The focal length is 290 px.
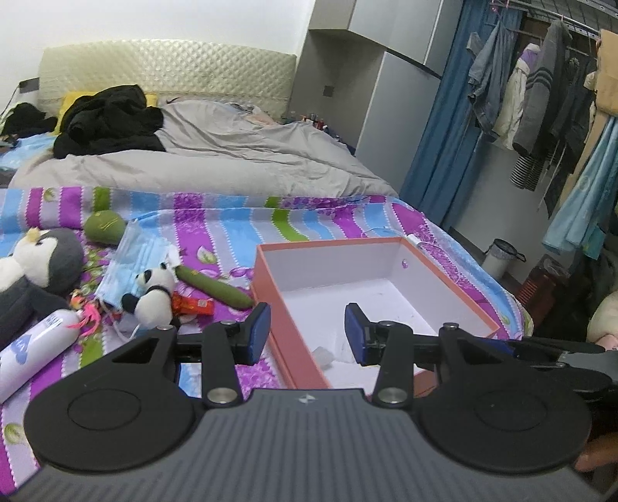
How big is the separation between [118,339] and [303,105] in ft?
7.039

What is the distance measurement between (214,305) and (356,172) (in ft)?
2.851

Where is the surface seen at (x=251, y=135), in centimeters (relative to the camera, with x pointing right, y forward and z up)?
(-22.2, 106.0, 41.4)

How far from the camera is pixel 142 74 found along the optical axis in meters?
1.375

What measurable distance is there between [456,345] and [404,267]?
0.575 meters

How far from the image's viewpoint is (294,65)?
6.067 feet

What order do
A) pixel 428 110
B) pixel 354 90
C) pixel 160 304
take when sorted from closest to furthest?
pixel 160 304 < pixel 354 90 < pixel 428 110

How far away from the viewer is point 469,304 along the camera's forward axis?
469 mm

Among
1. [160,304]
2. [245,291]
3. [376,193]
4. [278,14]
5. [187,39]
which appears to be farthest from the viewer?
[278,14]

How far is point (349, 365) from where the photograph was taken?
446mm

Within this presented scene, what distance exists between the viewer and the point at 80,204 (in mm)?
540

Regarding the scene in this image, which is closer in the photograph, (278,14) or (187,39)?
(187,39)

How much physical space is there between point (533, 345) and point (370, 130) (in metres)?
2.089

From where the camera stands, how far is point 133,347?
7.5cm

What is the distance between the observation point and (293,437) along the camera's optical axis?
0.154ft

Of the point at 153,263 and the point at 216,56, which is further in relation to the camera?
the point at 216,56

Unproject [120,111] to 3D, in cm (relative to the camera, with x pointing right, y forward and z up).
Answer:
(-68.0, 80.5, 47.2)

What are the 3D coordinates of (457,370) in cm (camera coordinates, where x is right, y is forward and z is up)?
(4.1, 6.5, -3.5)

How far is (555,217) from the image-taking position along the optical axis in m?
0.933

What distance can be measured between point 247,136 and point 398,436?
1.137 meters

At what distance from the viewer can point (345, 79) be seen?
6.672ft

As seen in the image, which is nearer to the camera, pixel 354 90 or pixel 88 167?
pixel 88 167

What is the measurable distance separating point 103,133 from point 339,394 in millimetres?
1118
